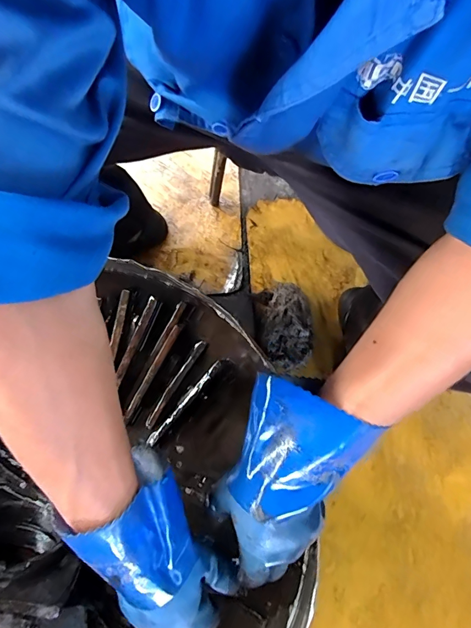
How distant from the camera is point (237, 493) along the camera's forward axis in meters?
0.335

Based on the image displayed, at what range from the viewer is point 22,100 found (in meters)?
0.165

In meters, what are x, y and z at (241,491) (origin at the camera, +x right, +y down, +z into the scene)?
(0.006, 0.156, 0.333)

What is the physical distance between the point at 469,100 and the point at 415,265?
125mm

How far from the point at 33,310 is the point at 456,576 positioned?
945 mm

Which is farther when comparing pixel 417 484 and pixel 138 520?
pixel 417 484

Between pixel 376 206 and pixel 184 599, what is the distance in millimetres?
426

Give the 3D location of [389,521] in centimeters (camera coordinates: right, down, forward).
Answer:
(32.2, 43.5, 79.7)

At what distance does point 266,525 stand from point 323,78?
0.328 metres

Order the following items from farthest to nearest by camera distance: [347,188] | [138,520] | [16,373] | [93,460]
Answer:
[347,188] > [138,520] > [93,460] > [16,373]

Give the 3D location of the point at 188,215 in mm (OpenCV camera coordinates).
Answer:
(-115, -240, 928)

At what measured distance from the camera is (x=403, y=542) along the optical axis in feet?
2.559

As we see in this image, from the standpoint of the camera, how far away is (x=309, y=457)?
0.301 m

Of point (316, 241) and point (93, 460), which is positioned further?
point (316, 241)

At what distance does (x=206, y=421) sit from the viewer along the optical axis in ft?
1.535

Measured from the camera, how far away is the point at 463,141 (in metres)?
0.264

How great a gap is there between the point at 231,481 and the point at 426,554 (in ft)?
2.211

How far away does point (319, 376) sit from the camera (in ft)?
2.716

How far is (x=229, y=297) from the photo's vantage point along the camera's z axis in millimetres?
870

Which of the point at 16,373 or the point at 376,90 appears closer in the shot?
the point at 16,373

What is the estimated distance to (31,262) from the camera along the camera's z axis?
0.189m

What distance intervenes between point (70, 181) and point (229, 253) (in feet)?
2.309

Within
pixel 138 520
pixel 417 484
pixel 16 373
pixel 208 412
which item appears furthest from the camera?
pixel 417 484
